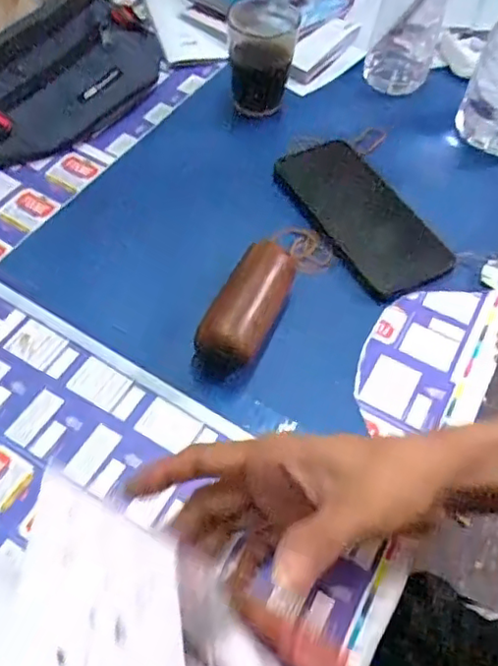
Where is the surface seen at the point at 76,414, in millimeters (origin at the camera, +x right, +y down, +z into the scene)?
(-116, 54, 406)

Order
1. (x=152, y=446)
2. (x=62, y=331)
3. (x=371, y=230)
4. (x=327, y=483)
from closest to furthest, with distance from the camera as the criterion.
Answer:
(x=327, y=483)
(x=152, y=446)
(x=62, y=331)
(x=371, y=230)

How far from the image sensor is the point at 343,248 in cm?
49.5

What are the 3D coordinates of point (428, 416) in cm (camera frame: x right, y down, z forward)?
(12.0, 5.6, 42.3)

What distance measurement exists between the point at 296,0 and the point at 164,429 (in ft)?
1.651

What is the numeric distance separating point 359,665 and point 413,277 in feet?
0.874

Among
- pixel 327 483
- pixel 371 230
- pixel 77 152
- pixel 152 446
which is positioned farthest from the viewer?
pixel 77 152

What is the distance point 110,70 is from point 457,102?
34.8 cm

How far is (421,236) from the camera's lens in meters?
0.494

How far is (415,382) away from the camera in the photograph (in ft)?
1.427

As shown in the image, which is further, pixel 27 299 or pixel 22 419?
pixel 27 299

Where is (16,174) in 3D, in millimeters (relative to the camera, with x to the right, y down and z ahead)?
(-209, -142, 530)

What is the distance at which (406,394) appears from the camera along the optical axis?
1.409 feet

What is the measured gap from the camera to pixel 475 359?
450 mm

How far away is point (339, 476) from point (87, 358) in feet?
0.690

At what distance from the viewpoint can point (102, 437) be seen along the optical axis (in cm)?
39.7

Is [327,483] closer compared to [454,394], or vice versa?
[327,483]

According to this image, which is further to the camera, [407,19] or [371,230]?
[407,19]

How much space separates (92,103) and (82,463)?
35.5cm

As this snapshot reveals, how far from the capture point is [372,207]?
1.655 feet

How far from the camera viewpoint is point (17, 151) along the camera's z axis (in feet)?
1.782

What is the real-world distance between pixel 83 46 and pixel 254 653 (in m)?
0.532

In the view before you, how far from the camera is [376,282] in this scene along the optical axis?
0.479 m
